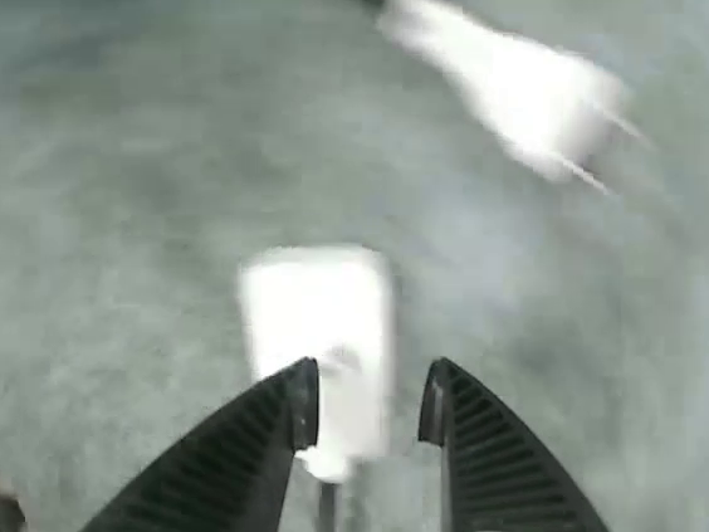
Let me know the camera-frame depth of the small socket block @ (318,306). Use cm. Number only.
12.7
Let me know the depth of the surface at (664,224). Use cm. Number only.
14.3
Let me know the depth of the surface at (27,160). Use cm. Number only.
13.4
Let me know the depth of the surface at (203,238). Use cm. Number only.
14.3
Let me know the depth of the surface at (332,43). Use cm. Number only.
12.5
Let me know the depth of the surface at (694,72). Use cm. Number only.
12.9
